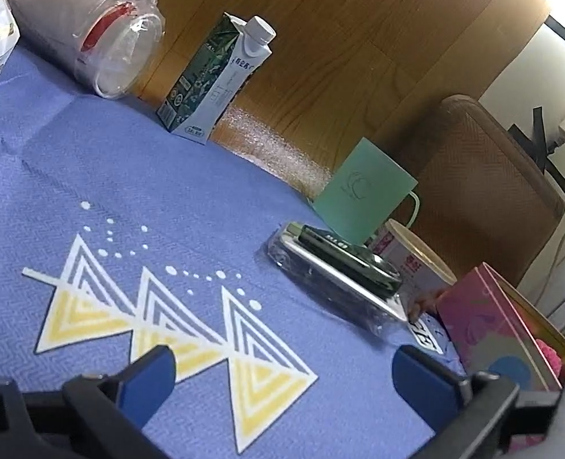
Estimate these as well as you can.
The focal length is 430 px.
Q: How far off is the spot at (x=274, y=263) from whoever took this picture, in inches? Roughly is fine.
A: Depth: 11 inches.
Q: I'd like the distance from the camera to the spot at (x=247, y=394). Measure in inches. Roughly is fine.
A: About 7 inches.
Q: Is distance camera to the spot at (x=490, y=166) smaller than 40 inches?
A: Yes.
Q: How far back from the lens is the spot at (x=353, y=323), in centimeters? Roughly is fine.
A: The depth is 28 centimeters.
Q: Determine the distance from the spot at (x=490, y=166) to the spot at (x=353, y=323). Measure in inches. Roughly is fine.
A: 15 inches
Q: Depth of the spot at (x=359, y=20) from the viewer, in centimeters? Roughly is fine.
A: Estimated at 44 centimeters.
